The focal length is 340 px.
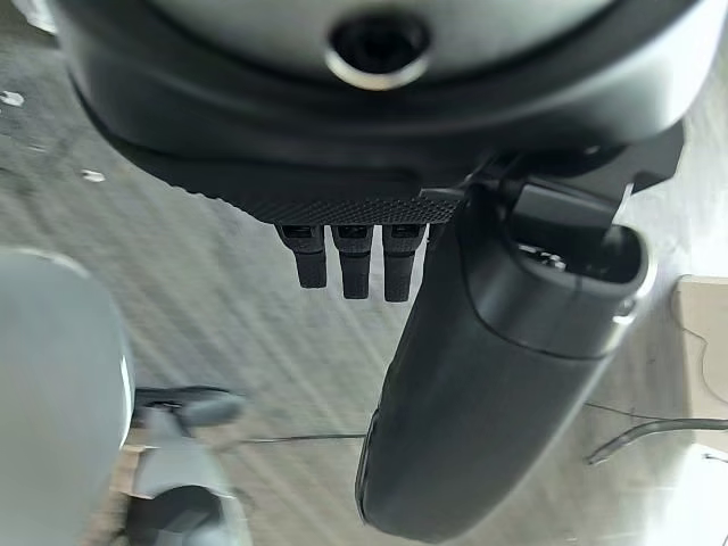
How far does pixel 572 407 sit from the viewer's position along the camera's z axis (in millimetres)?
64

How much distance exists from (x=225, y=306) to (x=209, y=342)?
0.217 ft

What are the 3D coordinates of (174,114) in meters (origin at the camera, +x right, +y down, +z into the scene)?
(-0.029, -0.024, 0.048)

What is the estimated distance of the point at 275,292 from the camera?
2.046ft

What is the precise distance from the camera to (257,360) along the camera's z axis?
0.623 m

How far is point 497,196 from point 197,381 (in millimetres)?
635

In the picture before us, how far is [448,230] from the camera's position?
6.6 centimetres

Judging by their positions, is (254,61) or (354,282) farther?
(354,282)

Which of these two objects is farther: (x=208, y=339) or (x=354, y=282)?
(x=208, y=339)

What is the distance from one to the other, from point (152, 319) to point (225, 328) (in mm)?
106

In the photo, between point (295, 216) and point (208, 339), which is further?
point (208, 339)

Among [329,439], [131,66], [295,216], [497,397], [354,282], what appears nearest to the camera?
[131,66]

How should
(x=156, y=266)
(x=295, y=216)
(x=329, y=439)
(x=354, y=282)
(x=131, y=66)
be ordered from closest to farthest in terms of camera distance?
(x=131, y=66) < (x=295, y=216) < (x=354, y=282) < (x=156, y=266) < (x=329, y=439)

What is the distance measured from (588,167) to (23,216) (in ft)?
2.163

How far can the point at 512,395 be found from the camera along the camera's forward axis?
0.063 m

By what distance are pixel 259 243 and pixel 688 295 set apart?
174.5 centimetres

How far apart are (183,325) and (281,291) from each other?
0.541 feet

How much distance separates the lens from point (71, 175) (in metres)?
0.477

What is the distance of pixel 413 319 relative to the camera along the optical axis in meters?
0.073

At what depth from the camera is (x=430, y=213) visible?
77 mm

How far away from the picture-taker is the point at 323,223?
0.312 ft

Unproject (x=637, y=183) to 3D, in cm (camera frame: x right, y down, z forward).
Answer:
(4.3, -1.7, 5.7)

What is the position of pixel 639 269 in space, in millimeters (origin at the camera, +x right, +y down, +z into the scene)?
(41, -3, 54)
